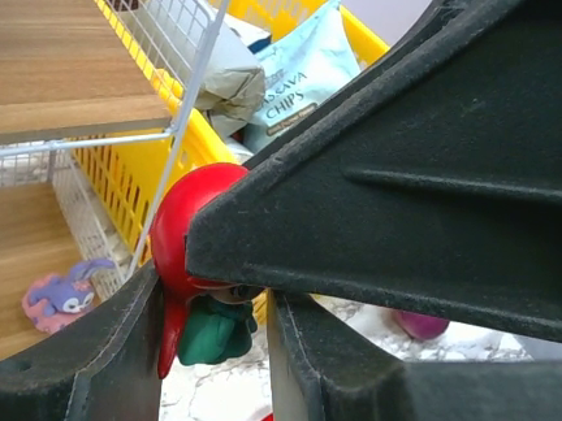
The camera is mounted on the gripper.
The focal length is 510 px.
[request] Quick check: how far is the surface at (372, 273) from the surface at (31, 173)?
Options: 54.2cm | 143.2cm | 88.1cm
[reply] 54.2cm
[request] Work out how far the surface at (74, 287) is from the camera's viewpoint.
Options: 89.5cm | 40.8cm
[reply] 40.8cm
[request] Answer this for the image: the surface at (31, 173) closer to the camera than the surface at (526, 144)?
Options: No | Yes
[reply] No
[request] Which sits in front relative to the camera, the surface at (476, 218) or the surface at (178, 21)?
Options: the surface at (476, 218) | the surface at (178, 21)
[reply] the surface at (476, 218)
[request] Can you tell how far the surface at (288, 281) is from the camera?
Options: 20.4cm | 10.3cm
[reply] 10.3cm
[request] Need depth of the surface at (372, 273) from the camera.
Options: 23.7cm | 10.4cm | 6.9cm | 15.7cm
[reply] 10.4cm
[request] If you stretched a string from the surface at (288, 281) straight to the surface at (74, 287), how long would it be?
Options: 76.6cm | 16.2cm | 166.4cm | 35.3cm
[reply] 35.3cm
